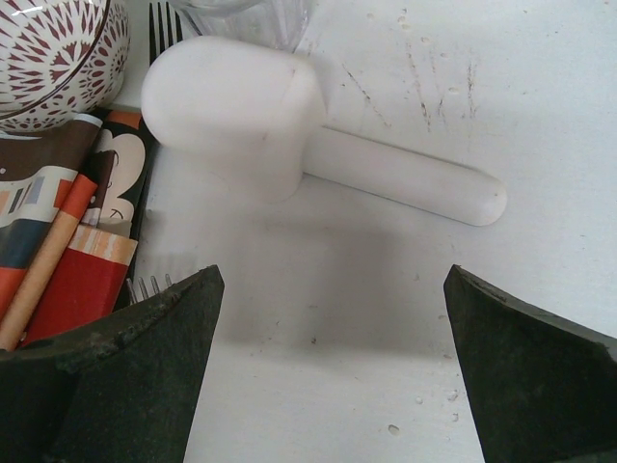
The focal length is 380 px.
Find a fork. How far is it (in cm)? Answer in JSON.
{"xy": [164, 39], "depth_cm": 22.9}
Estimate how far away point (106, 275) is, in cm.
17.8
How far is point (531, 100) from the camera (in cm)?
19.8
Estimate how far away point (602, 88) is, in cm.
19.4
